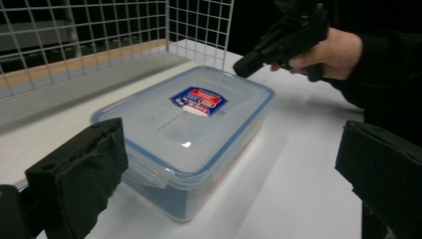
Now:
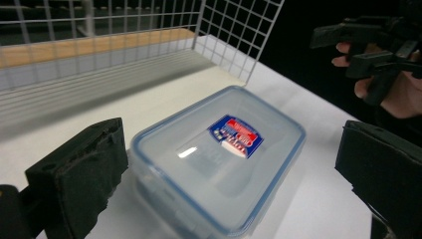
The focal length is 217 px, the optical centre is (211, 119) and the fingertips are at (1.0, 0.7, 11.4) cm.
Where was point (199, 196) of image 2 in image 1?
[155, 149]
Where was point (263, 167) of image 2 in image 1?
[226, 122]
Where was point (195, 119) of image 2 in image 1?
[158, 92]
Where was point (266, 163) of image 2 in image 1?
[230, 119]
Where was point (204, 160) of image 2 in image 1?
[164, 122]
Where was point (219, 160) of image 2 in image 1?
[179, 120]
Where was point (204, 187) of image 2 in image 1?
[162, 142]
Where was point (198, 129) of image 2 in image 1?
[160, 100]
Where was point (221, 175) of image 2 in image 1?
[181, 131]
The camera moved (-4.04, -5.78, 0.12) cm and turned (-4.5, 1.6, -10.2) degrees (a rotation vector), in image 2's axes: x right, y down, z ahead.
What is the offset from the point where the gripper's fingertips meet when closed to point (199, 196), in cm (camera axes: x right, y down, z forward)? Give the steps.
In image 1: (155, 149)
Lens distortion: small
Corrected for the turn = (155, 149) rotated by (4.5, -1.6, 10.2) degrees = (146, 121)
Parallax in y = 121 - 196 = -75 px
Pixels from centre = 121 - 119 = 2 px
Depth = (focal length * move down - pixels from centre * move ahead) / parallax = (217 * (-5.78) - 2 * 0.12) / (-75) = (-1254.26 - 0.24) / (-75) = -1254.5 / (-75) = 16.7 cm
Right of the camera = (x - centre x) * depth / focal length = (199 - 211) * 16.7 / 217 = -0.9 cm
Down from the camera = (y - centre y) * depth / focal length = (196 - 119) * 16.7 / 217 = 5.9 cm
Offset = (right, down, depth) - fingertips = (-0.9, 5.9, 16.7) - (1.0, 0.7, 11.4) = (-1.9, 5.2, 5.3) cm
Between the fingers? no
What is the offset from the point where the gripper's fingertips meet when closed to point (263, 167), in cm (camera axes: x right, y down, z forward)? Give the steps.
In image 1: (226, 122)
Lens distortion: small
Corrected for the turn = (226, 122) rotated by (4.5, -1.6, 10.2) degrees = (221, 107)
Parallax in y = 107 - 167 = -60 px
Pixels from centre = 107 - 119 = -12 px
Depth = (focal length * move down - pixels from centre * move ahead) / parallax = (217 * (-5.78) - (-12) * 0.12) / (-60) = (-1254.26 - (-1.44)) / (-60) = -1252.82 / (-60) = 20.9 cm
Right of the camera = (x - centre x) * depth / focal length = (263 - 211) * 20.9 / 217 = 5.0 cm
Down from the camera = (y - centre y) * depth / focal length = (167 - 119) * 20.9 / 217 = 4.6 cm
Offset = (right, down, depth) - fingertips = (5.0, 4.6, 20.9) - (1.0, 0.7, 11.4) = (4.0, 3.9, 9.5) cm
Between the fingers? no
